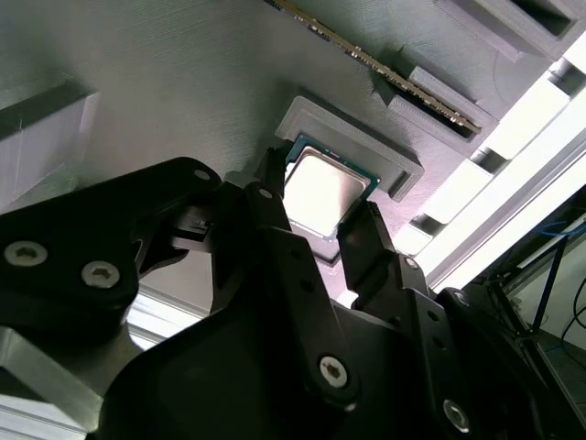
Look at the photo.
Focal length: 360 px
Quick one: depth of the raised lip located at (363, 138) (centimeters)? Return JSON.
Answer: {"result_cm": 13.5}
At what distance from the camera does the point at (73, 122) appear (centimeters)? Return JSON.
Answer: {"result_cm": 13.8}
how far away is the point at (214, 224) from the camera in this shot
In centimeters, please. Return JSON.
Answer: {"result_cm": 10.8}
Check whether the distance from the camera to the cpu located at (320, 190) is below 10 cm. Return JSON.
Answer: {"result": false}
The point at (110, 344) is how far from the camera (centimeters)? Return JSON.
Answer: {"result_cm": 6.5}
